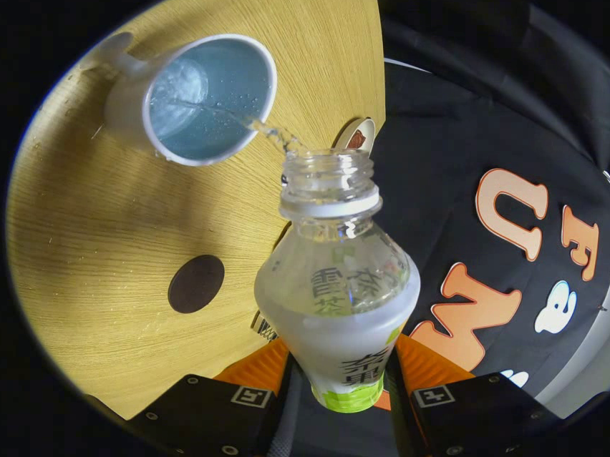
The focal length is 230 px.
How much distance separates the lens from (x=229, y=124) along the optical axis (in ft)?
0.505

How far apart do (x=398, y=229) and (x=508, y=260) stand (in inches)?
14.92

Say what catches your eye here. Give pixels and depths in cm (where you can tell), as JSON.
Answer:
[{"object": "clear plastic bottle", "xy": [337, 282]}, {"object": "white cup", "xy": [190, 94]}, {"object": "dark round coaster", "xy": [196, 284], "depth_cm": 34.5}, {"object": "thin clear stream", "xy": [271, 131]}]

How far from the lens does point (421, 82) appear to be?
0.718 m

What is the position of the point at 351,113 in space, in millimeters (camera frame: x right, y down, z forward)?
(94, -305, 473)

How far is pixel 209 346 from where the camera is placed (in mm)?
446

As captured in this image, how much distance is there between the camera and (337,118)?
0.442 m

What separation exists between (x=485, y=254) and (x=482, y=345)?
330mm

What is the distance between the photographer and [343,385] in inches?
3.75

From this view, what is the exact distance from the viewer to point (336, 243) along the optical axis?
0.074 meters

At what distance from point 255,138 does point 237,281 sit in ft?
1.012

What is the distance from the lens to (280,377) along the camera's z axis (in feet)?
0.284

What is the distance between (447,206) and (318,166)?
2.280 ft

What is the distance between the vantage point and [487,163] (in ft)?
1.984

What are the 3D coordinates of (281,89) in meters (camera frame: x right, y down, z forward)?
(-0.043, -0.222, 0.273)

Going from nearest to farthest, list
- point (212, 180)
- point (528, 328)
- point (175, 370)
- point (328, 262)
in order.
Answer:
point (328, 262), point (212, 180), point (175, 370), point (528, 328)

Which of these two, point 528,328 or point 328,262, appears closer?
point 328,262

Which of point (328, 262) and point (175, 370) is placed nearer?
point (328, 262)
